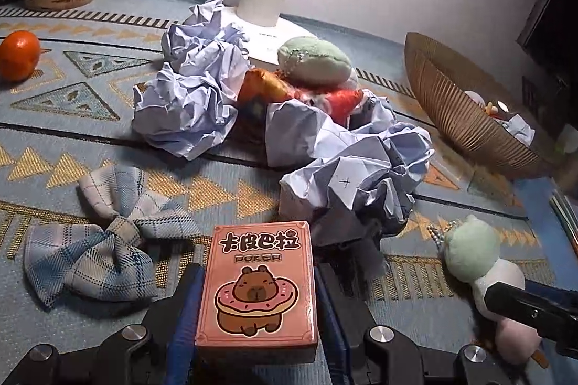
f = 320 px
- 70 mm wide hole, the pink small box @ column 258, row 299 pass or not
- Yes
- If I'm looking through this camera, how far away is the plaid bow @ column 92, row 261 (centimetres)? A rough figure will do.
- Somewhere near 12 cm.
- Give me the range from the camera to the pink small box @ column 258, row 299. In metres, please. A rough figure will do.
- Estimated at 0.10 m.
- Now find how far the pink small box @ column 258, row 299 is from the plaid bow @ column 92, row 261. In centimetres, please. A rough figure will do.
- Estimated: 7 cm.
